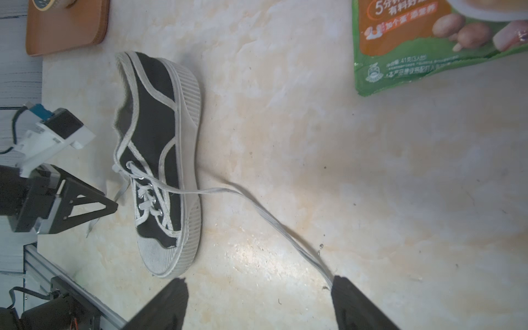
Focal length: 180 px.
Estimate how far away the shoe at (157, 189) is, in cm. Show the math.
True span: about 23.0 cm
Endpoints: (157, 58), (158, 276)
Span in pixels = sqrt((158 - 157)^2 + (276 - 58)^2) = 218 px
Depth = focal length * true span / span in pixels = 180 * 23.0 / 218 = 19.0 cm
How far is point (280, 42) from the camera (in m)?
0.19
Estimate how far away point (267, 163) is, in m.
0.20
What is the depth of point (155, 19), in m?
0.27
